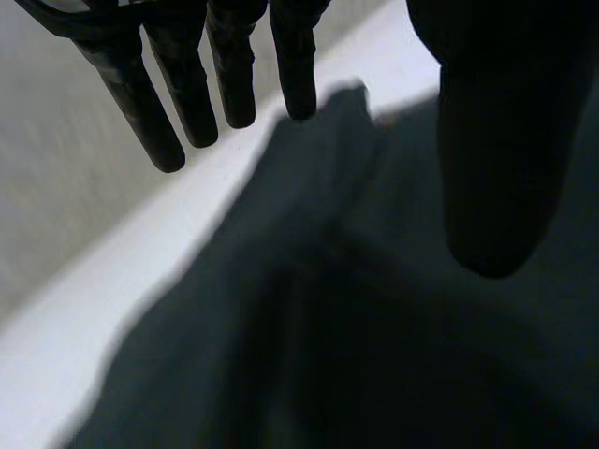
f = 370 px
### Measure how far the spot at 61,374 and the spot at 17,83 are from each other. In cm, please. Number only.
46.6

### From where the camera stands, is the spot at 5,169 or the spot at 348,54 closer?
spot at 5,169

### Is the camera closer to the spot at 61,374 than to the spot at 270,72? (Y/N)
Y.

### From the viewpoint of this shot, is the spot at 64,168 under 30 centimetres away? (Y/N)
N.

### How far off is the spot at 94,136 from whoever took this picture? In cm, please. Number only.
65.2

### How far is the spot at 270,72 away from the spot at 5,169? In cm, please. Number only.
51.7

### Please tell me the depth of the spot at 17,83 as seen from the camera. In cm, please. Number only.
58.0

